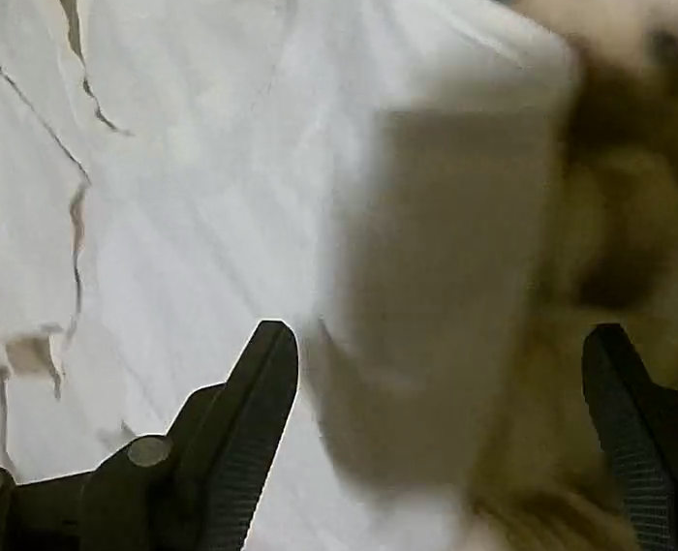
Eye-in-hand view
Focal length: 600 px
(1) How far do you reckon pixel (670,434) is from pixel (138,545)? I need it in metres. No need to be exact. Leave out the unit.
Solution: 0.07
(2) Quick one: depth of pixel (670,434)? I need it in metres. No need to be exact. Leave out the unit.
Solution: 0.08
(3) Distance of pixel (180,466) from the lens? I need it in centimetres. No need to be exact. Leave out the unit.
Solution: 9
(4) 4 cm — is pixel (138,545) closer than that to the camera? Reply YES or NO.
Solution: NO
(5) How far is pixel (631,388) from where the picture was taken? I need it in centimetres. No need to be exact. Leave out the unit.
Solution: 9
